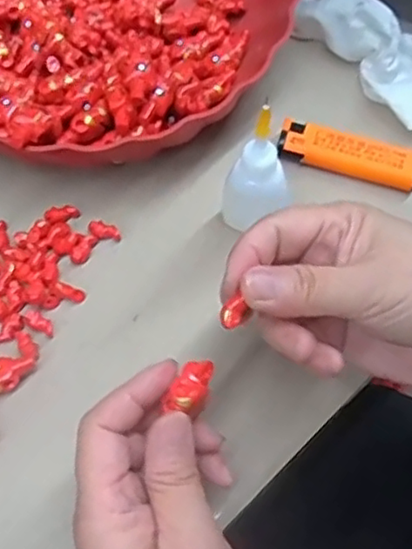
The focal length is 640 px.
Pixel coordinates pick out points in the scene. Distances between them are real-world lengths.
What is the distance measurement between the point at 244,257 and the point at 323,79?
19.6 cm

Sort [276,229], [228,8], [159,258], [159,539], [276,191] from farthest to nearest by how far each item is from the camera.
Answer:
1. [228,8]
2. [159,258]
3. [276,191]
4. [276,229]
5. [159,539]

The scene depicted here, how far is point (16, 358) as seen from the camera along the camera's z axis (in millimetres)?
311

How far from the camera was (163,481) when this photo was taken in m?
0.235

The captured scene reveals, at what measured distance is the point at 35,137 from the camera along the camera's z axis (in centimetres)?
32.1

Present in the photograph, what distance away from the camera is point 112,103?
1.096ft

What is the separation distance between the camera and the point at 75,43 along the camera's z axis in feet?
1.225

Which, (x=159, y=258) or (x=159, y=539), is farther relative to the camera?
(x=159, y=258)

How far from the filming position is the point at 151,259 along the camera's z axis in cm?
34.7

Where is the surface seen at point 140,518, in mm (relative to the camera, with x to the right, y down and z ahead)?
(-24, 90, 229)

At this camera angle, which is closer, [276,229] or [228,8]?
[276,229]

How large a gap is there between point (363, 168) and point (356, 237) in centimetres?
10.7

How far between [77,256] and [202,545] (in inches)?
6.71

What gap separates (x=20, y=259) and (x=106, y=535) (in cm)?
16.5

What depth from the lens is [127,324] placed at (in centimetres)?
32.8

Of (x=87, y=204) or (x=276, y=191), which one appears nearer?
(x=276, y=191)

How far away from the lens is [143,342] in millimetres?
324

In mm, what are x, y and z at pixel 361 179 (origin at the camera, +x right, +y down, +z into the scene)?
(89, -54, 368)

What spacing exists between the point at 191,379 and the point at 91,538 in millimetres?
69

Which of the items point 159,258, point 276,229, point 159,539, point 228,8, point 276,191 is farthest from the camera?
point 228,8

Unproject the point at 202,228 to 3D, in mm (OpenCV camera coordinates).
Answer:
(-2, -25, 355)

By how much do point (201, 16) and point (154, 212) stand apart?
13.5 centimetres

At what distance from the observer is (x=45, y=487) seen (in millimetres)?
294
